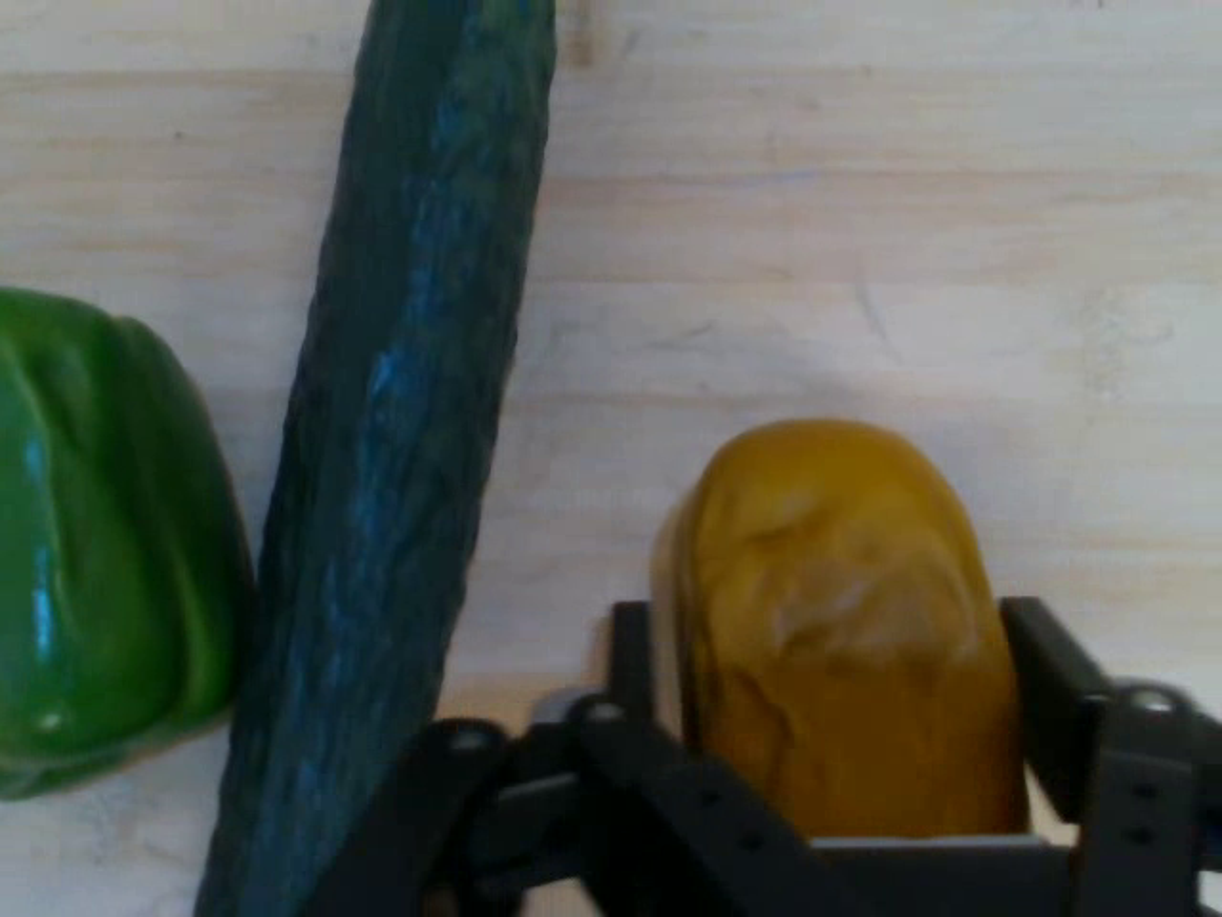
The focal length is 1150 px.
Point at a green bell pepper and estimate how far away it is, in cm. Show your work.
Pixel: (96, 574)
Edge pixels: (125, 318), (125, 759)
Apparent size = 759 - 318 = 441 px
Physical size ~ 7.8 cm
Distance from the camera = focal length * physical size / apparent size = 1150 * 7.8 / 441 = 20.3 cm
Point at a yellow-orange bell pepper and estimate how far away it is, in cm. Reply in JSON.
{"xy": [841, 612], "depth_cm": 17.3}
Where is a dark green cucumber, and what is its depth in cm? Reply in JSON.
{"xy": [403, 478], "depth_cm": 20.3}
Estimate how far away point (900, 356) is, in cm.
23.9
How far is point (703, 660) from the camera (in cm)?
17.8
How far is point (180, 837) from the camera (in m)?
0.232
